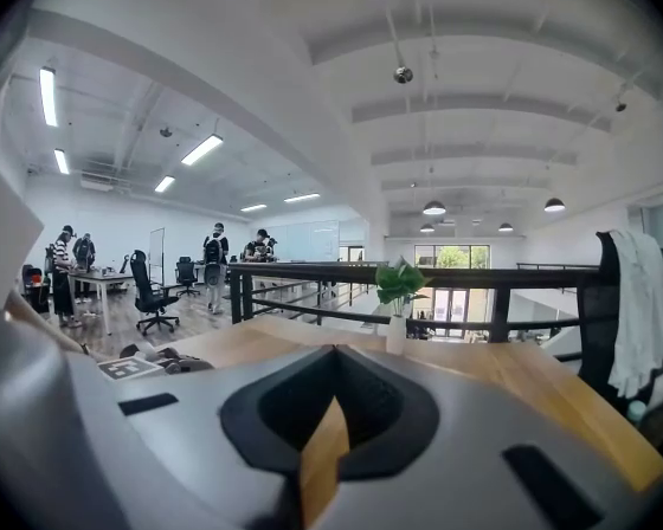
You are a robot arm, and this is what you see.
### Estimate the distance from the camera to the black railing at [309, 271]. (in metres) A rough figure will do.
Close to 0.9 metres.

